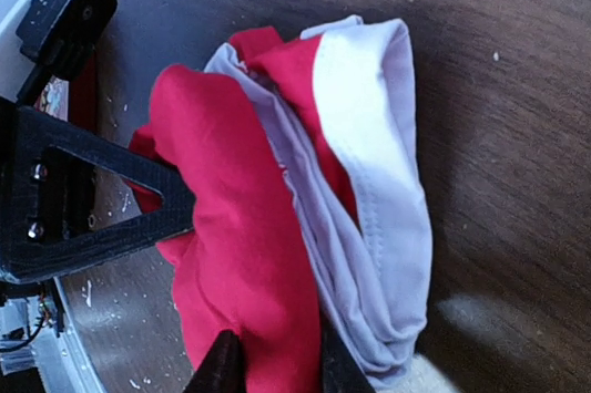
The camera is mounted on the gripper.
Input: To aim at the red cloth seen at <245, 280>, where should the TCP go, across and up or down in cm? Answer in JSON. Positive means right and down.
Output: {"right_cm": -0.7, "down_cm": -2.8}
